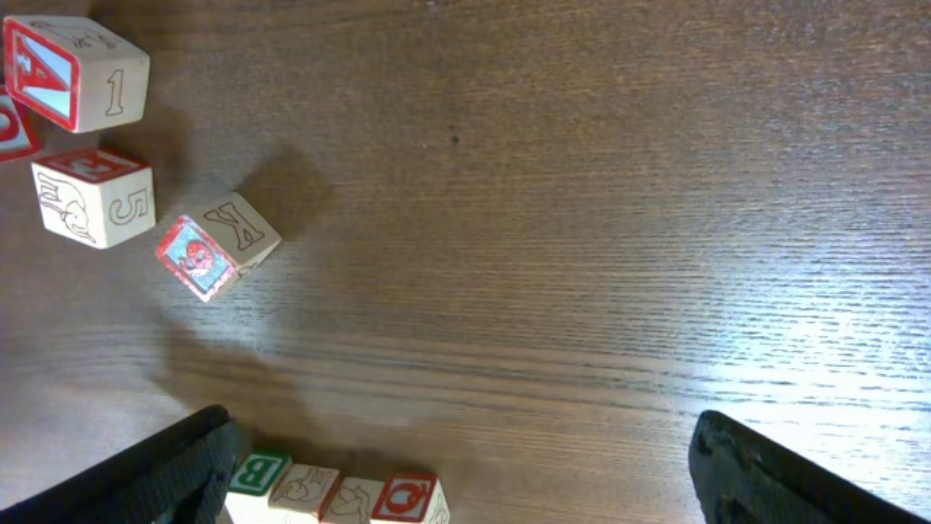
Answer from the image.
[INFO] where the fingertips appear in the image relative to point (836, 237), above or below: below
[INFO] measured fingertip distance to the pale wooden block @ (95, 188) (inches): 7.2
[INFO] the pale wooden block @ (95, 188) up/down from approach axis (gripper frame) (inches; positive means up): 0.8
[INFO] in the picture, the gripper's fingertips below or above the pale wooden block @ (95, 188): below
